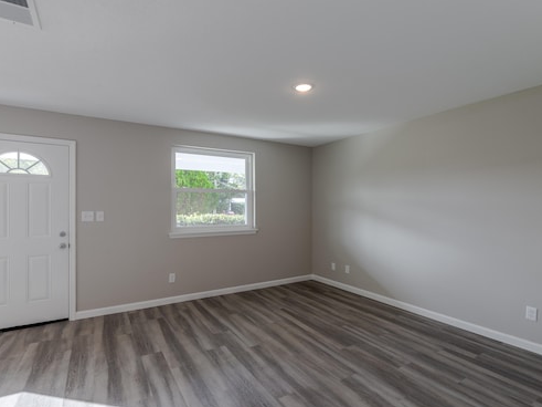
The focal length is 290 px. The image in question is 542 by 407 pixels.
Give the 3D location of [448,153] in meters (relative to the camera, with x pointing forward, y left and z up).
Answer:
(3.36, -2.01, 0.56)

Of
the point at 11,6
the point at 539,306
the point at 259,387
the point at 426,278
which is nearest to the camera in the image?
the point at 11,6

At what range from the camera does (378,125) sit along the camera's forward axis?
3.96 m

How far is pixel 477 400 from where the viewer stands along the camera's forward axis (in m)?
1.95

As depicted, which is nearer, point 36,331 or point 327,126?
point 36,331

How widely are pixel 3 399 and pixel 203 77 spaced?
2761mm

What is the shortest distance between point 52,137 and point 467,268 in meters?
4.78

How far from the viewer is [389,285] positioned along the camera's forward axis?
3935 mm

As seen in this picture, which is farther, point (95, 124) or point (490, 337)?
point (95, 124)

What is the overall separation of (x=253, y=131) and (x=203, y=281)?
7.45ft

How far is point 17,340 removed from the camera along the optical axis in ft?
9.33

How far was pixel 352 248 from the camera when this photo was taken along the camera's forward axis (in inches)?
177

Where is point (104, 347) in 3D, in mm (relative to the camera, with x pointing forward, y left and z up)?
(2681, 1553, -1345)

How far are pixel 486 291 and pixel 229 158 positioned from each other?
11.9ft

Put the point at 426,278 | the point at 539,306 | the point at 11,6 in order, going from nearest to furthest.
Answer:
the point at 11,6 < the point at 539,306 < the point at 426,278

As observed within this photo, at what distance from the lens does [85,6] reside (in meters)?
1.65

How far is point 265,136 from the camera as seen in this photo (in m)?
4.53

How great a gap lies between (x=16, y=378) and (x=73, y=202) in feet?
6.01

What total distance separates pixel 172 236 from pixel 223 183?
1.10 m

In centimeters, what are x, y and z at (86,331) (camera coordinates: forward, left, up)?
(305, 195, -135)

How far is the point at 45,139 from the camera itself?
10.8 ft

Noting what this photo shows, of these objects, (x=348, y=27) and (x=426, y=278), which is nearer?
(x=348, y=27)

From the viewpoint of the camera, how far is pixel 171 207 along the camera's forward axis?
4023 mm
